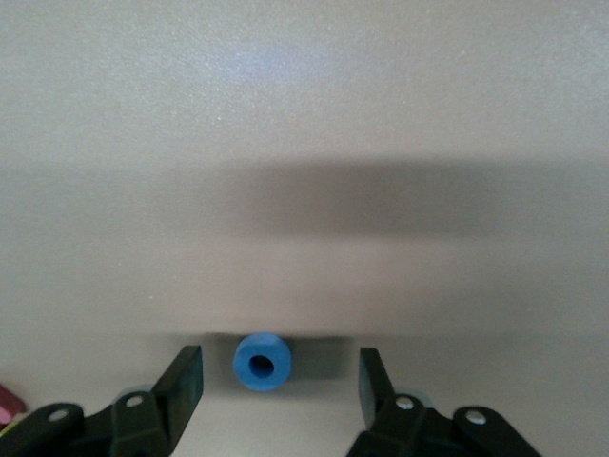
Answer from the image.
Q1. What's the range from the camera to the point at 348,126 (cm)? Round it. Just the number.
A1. 14

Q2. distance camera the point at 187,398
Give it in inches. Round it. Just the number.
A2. 5

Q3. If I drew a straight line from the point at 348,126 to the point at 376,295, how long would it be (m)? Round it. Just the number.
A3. 0.07

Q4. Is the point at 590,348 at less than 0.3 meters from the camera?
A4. Yes.

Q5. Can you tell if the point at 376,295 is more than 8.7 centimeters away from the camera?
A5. Yes.

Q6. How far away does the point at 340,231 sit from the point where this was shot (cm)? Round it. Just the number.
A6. 15

